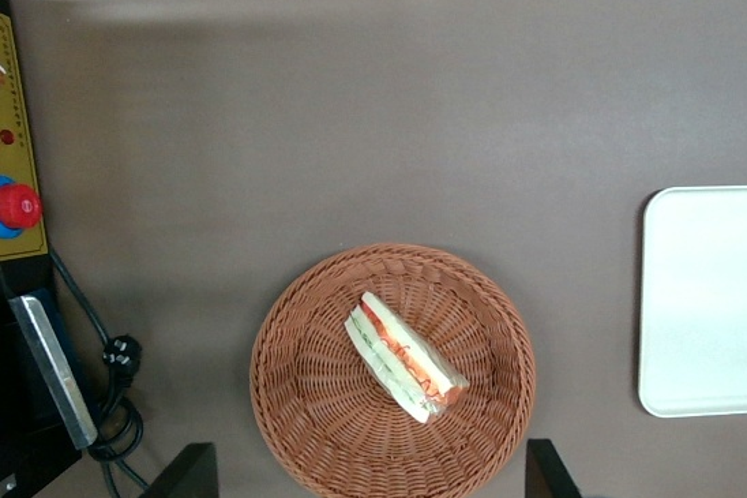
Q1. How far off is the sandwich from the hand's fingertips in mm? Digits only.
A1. 330

